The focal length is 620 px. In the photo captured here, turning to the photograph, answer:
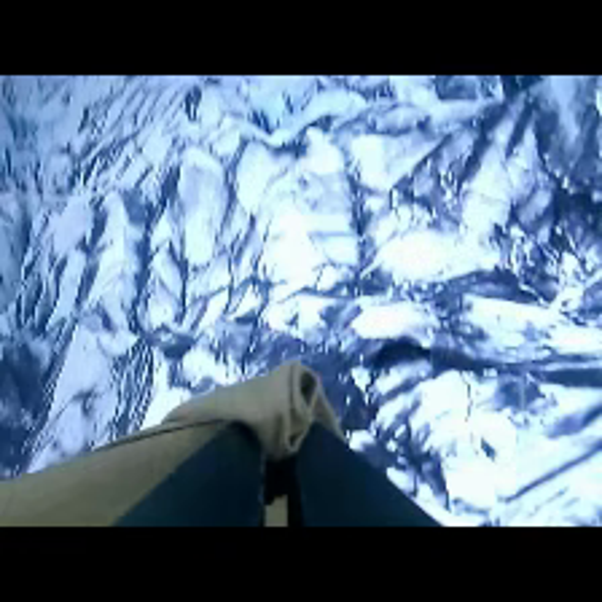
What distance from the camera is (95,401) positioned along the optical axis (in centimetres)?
32.0

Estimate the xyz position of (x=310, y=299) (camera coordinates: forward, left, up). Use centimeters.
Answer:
(29.0, -2.3, 1.6)

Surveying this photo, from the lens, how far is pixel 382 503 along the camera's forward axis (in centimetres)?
10.5

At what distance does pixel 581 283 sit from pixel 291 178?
0.451ft

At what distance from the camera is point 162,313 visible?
314mm

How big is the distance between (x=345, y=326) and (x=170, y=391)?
9.3cm

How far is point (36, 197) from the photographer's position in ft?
1.140

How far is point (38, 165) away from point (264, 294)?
0.158 metres

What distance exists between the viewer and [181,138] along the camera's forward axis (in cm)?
32.3

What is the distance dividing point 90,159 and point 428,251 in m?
0.190

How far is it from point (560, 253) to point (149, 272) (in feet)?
0.633

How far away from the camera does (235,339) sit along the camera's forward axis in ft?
0.983

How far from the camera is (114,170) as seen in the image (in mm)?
334

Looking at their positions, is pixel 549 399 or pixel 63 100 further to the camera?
pixel 63 100

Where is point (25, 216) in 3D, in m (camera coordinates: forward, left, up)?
(0.348, 0.133, 0.067)

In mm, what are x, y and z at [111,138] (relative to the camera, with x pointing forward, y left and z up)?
(337, 82, 107)

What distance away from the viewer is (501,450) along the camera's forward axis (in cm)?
25.8

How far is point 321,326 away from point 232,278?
51mm

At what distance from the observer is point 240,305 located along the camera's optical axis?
301 millimetres
